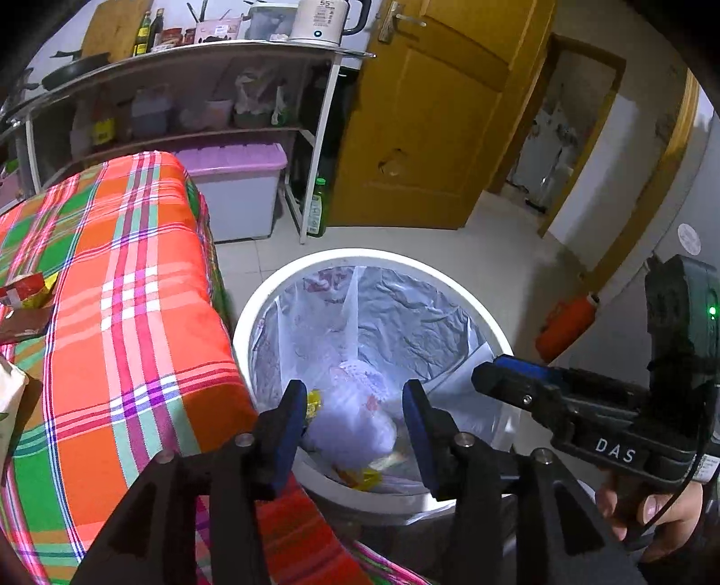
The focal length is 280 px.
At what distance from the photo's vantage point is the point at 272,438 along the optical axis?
7.7 centimetres

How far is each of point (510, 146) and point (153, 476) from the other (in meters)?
2.914

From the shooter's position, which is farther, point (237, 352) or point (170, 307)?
point (237, 352)

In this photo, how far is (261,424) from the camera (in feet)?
0.275

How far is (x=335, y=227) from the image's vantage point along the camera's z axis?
1142mm

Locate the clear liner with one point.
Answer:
(405, 315)

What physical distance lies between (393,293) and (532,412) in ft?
0.705

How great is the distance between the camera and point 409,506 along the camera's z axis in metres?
0.134

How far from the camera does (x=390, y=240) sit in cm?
118.5

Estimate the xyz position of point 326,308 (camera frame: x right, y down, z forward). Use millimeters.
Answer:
(-33, -7, 303)

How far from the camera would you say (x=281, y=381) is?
0.879 ft

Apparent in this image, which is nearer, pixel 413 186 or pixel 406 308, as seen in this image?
pixel 406 308

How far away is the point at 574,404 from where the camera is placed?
0.091 meters

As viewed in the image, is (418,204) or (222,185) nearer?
(222,185)

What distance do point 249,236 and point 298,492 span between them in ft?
3.285

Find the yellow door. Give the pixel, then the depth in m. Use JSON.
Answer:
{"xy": [428, 112], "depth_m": 0.836}

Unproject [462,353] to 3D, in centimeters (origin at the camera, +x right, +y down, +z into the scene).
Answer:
(11.4, 4.2, 28.1)

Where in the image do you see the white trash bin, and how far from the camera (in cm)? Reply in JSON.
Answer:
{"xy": [256, 315], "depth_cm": 20.1}

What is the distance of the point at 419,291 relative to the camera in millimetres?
300

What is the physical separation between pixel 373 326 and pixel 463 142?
1109 mm

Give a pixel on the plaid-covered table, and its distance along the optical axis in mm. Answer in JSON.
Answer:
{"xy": [134, 269], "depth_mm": 138}
